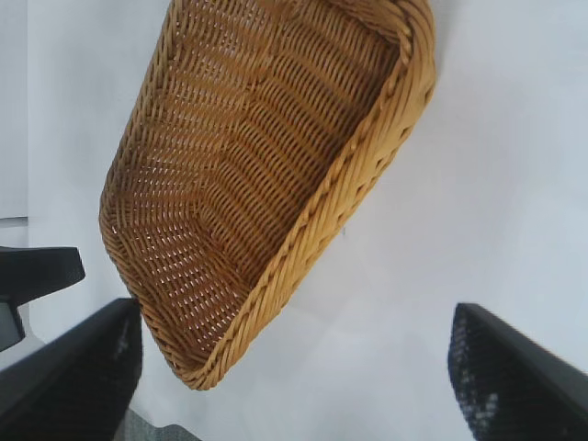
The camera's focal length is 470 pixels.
Which one's further back, pixel (431, 408) or pixel (530, 225)?

pixel (431, 408)

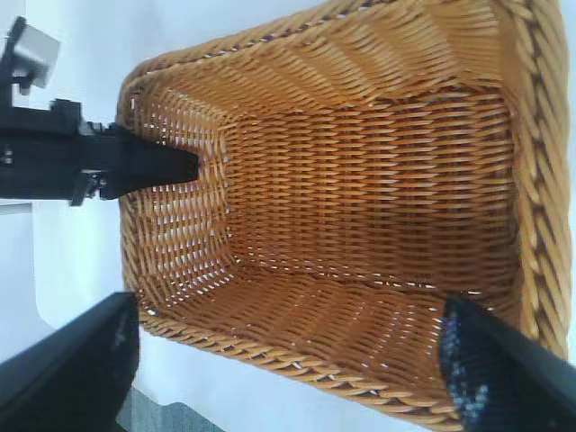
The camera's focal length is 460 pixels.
Which one's further back, pixel (274, 294) or pixel (76, 49)?

pixel (76, 49)

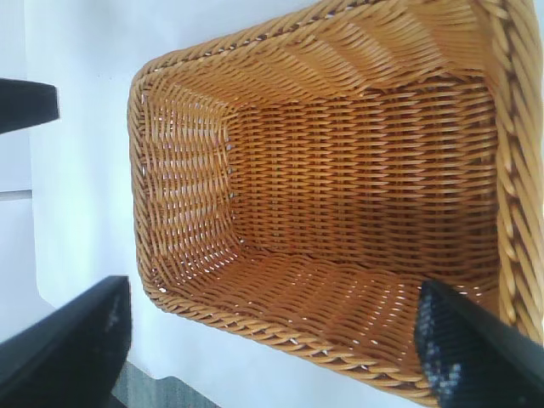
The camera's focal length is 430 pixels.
Which one's further back, pixel (477, 177) or pixel (93, 392)?

pixel (477, 177)

